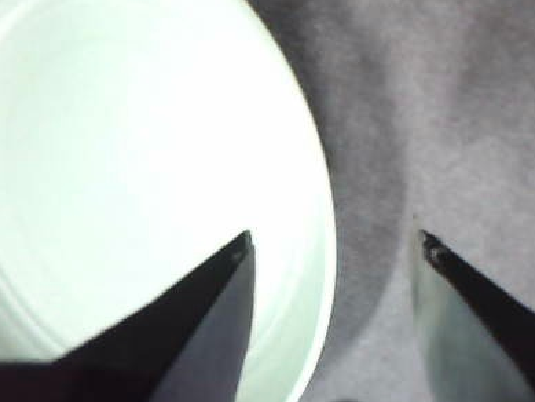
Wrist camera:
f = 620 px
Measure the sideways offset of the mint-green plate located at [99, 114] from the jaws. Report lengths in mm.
Approximately 81 mm left.
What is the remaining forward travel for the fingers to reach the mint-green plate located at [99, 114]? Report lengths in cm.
Approx. 9.6 cm.
